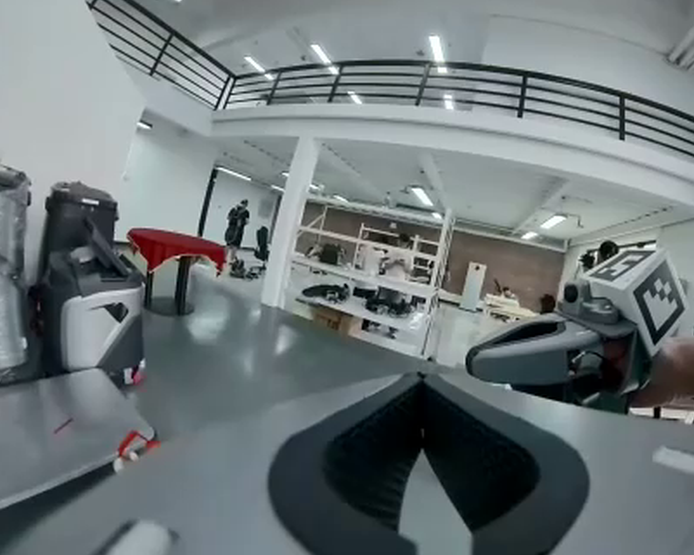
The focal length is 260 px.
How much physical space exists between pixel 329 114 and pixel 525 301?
658.5cm

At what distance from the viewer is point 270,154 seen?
571.4 cm

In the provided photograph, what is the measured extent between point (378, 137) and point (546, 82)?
218.1cm

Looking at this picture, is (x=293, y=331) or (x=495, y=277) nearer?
(x=293, y=331)

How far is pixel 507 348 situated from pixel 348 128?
3.345m

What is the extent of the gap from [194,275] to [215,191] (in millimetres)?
4572

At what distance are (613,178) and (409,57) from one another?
217.45 inches

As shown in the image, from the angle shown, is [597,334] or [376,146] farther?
[376,146]

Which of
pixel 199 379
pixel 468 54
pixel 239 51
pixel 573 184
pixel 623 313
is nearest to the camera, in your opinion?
pixel 623 313

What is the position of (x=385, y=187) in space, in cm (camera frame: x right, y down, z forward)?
(85.0, -215.9, 600.7)

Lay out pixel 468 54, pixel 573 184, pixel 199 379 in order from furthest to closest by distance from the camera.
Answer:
pixel 468 54
pixel 573 184
pixel 199 379

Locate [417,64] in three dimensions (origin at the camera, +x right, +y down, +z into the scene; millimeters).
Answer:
(770, -2802, 2715)

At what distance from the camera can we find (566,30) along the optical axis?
1.774 meters

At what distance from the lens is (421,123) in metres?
2.512

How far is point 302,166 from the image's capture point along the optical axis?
3.300 metres

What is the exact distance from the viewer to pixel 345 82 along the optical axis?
3.331m

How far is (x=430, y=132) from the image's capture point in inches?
98.20

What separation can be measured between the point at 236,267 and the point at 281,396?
181.59 inches

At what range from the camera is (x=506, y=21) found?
2.172 m

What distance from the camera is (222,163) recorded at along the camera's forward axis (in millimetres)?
6721

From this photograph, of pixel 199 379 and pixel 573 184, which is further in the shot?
pixel 573 184

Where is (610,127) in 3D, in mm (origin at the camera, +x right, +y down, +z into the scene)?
(2838, -1710, 1670)

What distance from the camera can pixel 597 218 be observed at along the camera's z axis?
3.352 metres
